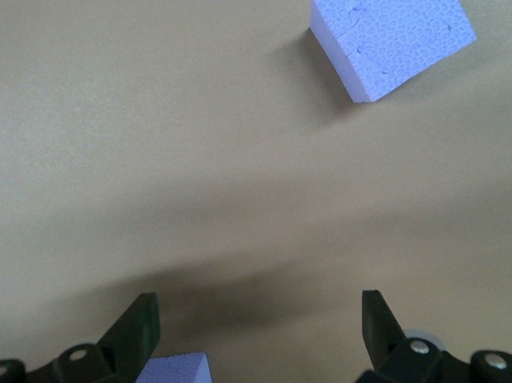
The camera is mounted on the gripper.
If a lamp at the camera lit two equally pale objects, which would get more light, the purple block at x=181, y=369 or the light blue block at x=388, y=19? the light blue block
In the camera view, does sliding the purple block at x=181, y=369 away from the light blue block at x=388, y=19 mean moving it right or left? left
Reading the picture downward from its upper edge, which comes last, the light blue block at x=388, y=19 or the purple block at x=181, y=369? the purple block
If the light blue block at x=388, y=19 is handed over to where the purple block at x=181, y=369 sits, which way does it travel in the image, left or right? left
